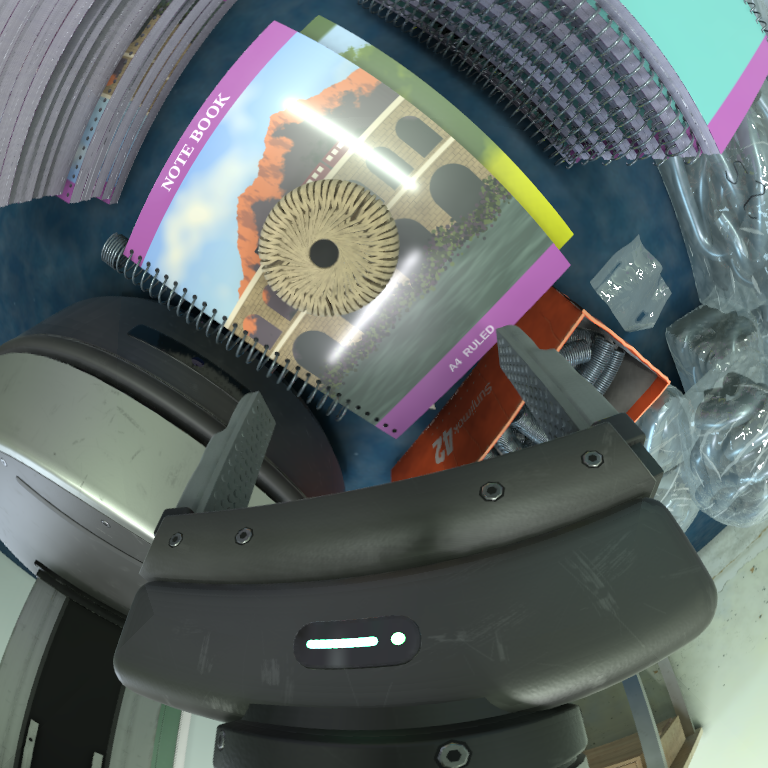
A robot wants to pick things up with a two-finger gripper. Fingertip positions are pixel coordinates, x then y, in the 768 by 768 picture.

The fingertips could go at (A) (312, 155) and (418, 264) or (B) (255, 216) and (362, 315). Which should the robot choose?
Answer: B

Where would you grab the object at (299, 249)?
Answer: [[270, 195], [391, 293]]

